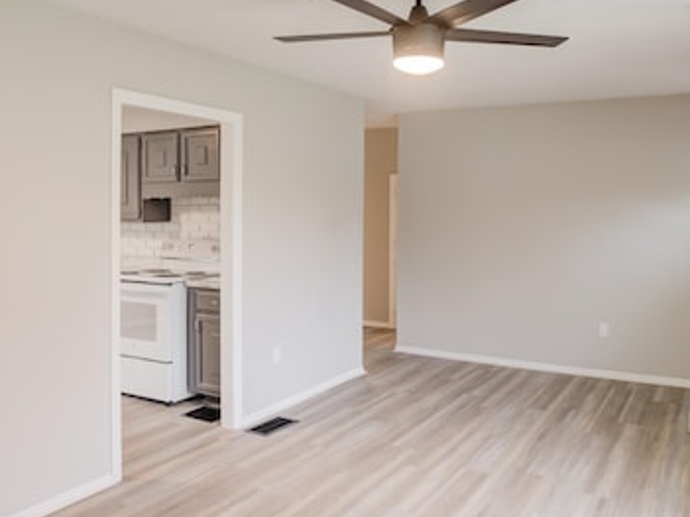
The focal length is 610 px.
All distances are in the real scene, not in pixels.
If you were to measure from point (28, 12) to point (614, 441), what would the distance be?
406 centimetres

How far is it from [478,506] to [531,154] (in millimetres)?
3404

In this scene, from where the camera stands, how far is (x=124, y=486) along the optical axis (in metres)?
3.43

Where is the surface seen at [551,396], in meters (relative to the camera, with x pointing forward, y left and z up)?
(4.85, -1.66, -1.09)

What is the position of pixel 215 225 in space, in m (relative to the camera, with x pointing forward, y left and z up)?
(5.76, 1.18, 0.33)

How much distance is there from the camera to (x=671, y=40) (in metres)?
3.21

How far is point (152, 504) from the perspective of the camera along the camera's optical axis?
10.6 ft

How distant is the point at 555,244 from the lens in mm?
5431

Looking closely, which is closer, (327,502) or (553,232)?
(327,502)

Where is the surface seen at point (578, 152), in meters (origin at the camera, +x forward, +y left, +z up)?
(5.24, -2.11, 0.96)

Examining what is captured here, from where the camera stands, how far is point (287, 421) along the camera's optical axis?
4.37m

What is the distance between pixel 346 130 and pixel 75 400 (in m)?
2.96

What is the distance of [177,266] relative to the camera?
576 cm

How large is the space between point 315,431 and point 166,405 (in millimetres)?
1259

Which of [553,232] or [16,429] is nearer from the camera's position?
[16,429]

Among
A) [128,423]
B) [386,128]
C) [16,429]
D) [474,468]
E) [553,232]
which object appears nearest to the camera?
[16,429]

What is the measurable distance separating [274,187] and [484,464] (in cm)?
231

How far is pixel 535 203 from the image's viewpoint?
5.49 meters

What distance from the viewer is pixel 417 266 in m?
6.22

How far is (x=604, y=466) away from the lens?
3.49 metres

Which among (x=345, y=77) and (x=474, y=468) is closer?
(x=474, y=468)

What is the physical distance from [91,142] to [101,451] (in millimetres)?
1599

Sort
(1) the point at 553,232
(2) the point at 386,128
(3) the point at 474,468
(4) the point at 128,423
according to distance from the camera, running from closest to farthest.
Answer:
(3) the point at 474,468 < (4) the point at 128,423 < (1) the point at 553,232 < (2) the point at 386,128
